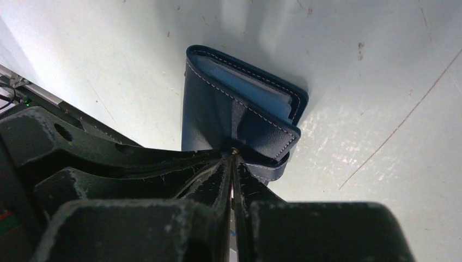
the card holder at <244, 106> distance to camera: 5.1 inches
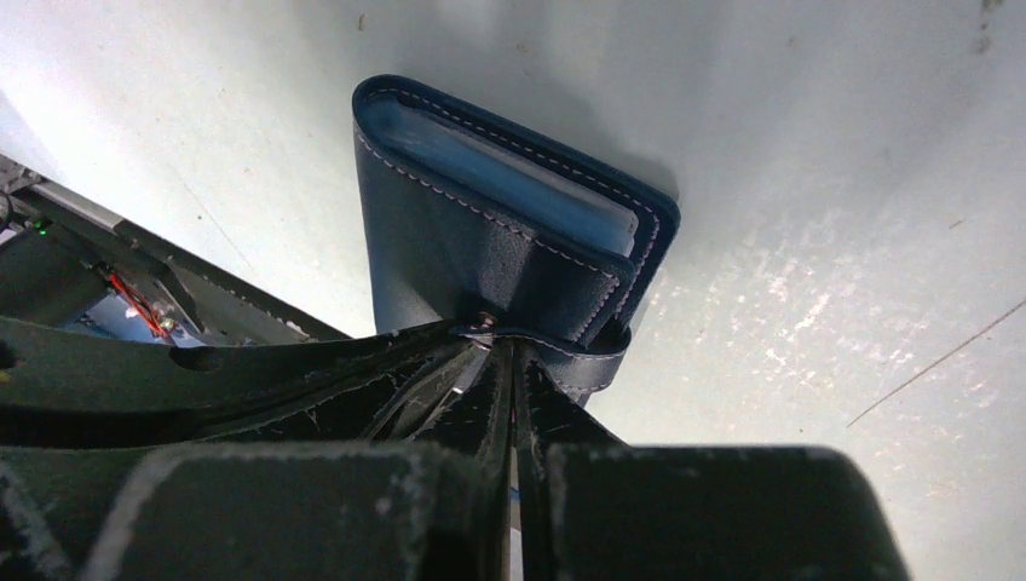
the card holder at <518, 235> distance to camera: 4.5 inches
